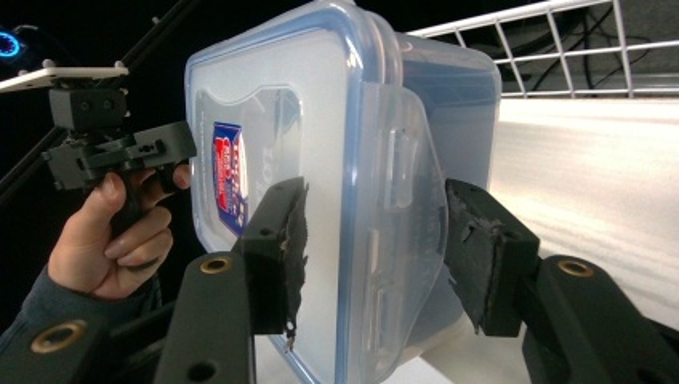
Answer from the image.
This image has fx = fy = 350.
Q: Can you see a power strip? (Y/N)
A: N
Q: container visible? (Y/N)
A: Y
